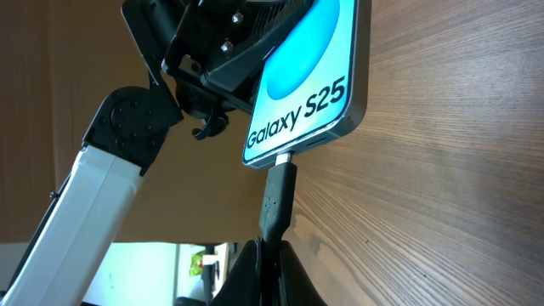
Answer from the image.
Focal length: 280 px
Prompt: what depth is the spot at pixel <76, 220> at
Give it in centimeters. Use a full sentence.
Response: The spot at pixel <76, 220> appears at a camera distance of 24.1 cm.

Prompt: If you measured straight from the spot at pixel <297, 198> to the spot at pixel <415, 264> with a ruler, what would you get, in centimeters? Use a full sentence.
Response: The Euclidean distance from the spot at pixel <297, 198> to the spot at pixel <415, 264> measures 36.3 cm.

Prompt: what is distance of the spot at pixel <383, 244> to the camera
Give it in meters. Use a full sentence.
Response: The spot at pixel <383, 244> lies at roughly 0.401 m from the camera.

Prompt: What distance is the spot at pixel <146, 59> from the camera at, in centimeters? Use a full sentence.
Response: The spot at pixel <146, 59> has a depth from the camera of 24.2 cm.

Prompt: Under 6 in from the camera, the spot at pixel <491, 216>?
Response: no

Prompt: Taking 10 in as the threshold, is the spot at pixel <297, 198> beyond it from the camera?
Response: yes

